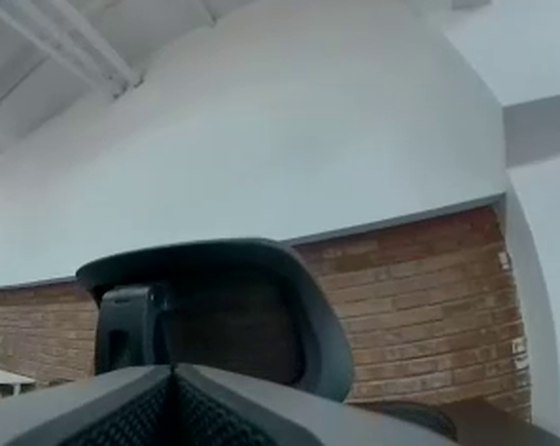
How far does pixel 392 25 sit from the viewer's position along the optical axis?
1341 millimetres

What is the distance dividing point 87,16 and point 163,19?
527 mm

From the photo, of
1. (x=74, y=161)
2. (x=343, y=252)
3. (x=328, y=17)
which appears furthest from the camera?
(x=74, y=161)

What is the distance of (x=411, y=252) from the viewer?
1117 millimetres

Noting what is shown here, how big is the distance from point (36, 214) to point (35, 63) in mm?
1232

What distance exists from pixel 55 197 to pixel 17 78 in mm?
1150

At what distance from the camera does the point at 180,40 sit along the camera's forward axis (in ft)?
5.713

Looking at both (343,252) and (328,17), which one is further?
(328,17)

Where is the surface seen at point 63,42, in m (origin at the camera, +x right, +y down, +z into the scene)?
(-1.204, -1.139, 1.213)

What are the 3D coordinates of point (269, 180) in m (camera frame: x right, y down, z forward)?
(-0.040, -0.181, 1.241)

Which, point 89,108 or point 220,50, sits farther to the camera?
point 89,108

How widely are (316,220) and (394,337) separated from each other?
1.676 ft

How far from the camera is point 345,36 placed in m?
1.387

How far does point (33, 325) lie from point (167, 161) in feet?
4.940

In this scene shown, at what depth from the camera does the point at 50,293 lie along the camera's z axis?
4.767ft

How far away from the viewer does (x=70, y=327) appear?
52.77 inches

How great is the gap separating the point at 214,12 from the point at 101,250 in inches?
67.96

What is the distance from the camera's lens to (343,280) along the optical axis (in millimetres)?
1141

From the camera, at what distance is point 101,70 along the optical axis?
1.514 meters

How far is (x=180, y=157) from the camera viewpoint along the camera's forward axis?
139.9 cm

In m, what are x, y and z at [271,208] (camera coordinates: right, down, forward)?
(-0.033, -0.058, 1.202)

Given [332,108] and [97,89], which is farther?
[97,89]

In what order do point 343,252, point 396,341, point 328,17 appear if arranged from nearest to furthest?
point 396,341, point 343,252, point 328,17
